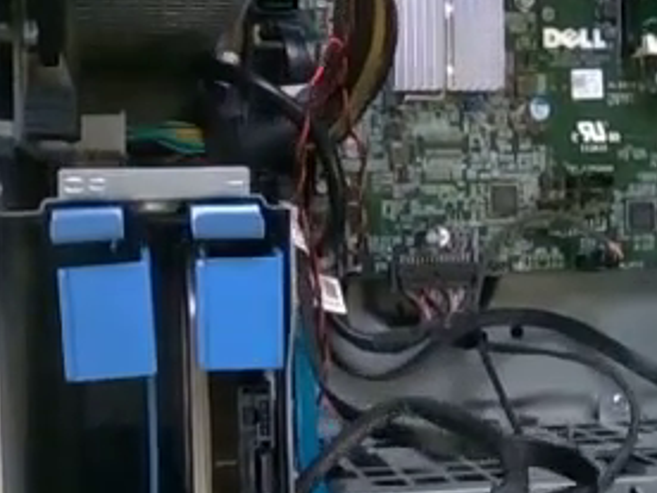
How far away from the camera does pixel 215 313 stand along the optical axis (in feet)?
0.71

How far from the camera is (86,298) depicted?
21.0 cm

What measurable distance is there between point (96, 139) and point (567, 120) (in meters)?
0.20

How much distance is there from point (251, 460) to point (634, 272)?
9.13 inches

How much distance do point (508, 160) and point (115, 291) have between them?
0.21 m

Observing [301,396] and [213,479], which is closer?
[213,479]

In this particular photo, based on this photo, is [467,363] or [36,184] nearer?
[36,184]

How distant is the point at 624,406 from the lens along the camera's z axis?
39.4 cm

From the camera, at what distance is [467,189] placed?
1.221 feet

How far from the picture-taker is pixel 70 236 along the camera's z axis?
0.673ft

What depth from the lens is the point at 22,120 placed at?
221 mm

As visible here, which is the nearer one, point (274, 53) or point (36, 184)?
point (36, 184)

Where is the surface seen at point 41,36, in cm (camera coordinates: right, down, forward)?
(-7.3, -5.3, 23.5)

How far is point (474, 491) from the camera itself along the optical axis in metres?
0.29

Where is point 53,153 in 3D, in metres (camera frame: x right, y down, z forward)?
(-0.070, -0.024, 0.235)

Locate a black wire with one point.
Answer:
(517,484)

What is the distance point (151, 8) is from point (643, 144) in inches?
8.48

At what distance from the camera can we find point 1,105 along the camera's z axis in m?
0.22

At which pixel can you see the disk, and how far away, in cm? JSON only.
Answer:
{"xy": [253, 451], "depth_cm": 22.3}
